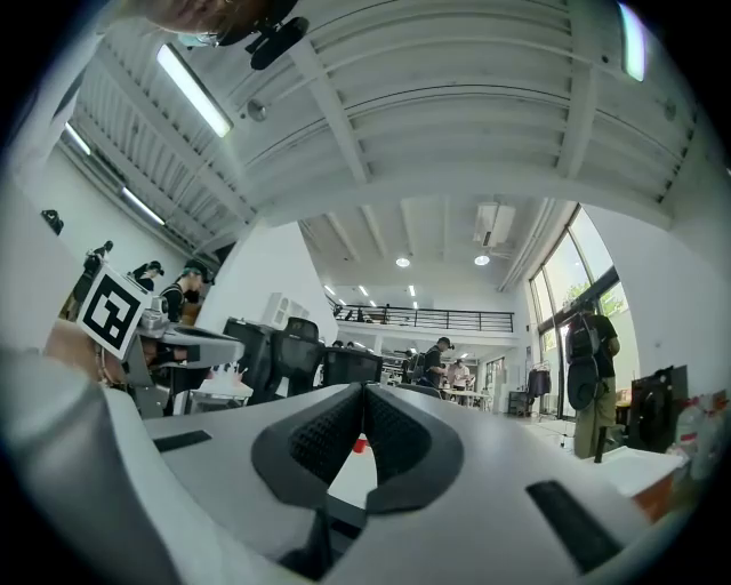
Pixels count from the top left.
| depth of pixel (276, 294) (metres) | 3.01 |
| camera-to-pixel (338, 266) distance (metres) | 7.95 |
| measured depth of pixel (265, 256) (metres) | 2.39 |
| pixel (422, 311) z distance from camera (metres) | 6.70 |
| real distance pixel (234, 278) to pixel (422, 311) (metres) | 6.30 |
